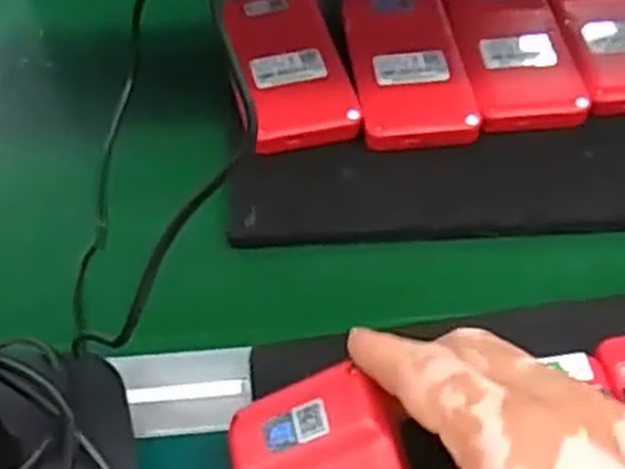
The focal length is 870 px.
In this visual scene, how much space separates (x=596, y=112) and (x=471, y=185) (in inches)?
3.35

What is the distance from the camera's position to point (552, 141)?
46.5 cm

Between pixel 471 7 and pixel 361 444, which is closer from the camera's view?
pixel 361 444

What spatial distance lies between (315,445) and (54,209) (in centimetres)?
26.6

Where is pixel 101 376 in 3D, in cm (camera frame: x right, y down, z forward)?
(-8.5, 5.8, 35.4)

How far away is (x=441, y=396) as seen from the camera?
10.26 inches

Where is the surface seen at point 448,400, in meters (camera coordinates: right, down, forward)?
(0.041, 0.050, 0.258)

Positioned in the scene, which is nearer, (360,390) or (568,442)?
(568,442)

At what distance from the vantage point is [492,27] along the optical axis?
1.665ft

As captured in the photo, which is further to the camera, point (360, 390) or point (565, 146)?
point (565, 146)

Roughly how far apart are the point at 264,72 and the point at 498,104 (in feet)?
0.423

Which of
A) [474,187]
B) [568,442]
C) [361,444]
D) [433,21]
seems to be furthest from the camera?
[433,21]

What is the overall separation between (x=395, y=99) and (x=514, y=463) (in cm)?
27.0

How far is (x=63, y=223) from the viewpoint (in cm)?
50.8

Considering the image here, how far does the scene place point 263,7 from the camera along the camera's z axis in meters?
0.514

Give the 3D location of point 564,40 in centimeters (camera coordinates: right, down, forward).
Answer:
(14.6, -11.2, 49.8)

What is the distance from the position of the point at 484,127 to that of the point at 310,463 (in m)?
0.232

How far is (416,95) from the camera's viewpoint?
0.470 m

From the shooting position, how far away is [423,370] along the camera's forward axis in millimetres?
270

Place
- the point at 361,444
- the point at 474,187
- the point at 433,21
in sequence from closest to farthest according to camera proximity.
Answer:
the point at 361,444 < the point at 474,187 < the point at 433,21

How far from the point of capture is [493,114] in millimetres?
462

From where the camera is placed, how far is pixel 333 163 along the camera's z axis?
17.71 inches

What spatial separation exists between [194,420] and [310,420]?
10.9 centimetres
